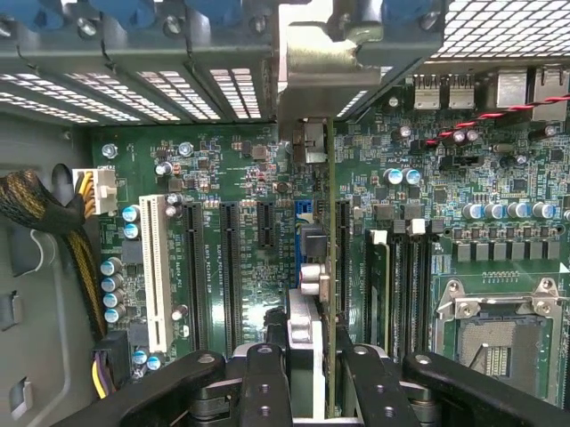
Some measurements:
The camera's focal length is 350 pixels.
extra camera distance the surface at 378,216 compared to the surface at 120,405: 0.11 metres
